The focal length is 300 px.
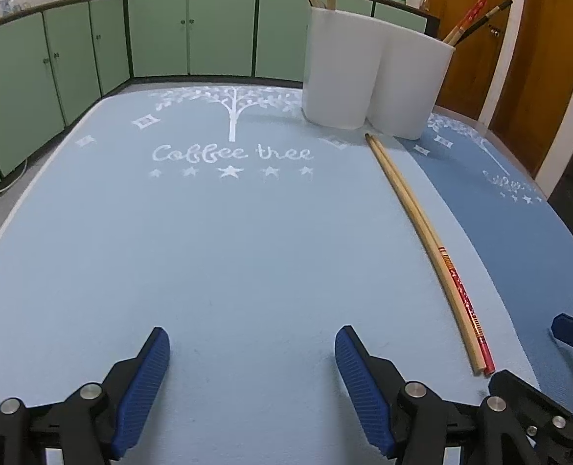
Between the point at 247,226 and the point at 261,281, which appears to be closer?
the point at 261,281

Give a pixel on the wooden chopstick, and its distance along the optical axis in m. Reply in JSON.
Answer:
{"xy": [419, 221], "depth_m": 0.198}

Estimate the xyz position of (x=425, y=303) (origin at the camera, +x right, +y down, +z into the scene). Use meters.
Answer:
(0.080, 0.039, 0.154)

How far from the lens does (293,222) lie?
0.610 ft

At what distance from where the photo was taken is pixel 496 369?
4.99 inches

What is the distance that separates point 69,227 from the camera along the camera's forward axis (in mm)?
158

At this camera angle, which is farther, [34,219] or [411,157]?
[411,157]

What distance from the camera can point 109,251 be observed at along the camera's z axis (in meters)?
0.150

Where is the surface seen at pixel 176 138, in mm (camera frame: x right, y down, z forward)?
(-96, -85, 245)

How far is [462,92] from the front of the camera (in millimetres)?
2257

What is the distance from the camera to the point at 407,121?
297mm

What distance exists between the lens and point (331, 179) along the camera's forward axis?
22.6cm

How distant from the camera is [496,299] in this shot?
0.537 ft

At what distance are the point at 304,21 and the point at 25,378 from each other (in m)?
2.098

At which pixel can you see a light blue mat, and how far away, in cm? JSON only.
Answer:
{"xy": [203, 237], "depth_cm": 16.7}

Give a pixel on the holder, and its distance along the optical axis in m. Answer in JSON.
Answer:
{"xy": [370, 76], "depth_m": 0.259}

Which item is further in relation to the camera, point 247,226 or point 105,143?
point 105,143

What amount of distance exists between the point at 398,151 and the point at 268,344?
237 mm

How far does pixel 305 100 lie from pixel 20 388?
1.087ft

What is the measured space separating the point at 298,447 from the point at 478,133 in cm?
50.5
